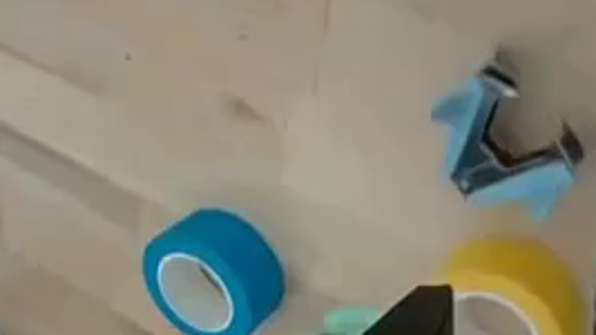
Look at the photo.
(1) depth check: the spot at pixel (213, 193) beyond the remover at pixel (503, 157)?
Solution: Yes.
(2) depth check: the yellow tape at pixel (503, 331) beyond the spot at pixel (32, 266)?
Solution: No.
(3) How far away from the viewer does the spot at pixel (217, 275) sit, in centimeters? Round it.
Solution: 32cm.
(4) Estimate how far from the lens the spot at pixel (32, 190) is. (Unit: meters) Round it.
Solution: 0.44m.
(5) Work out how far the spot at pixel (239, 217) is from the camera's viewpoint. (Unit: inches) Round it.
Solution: 14in.
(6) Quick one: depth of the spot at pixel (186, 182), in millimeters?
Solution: 355mm.
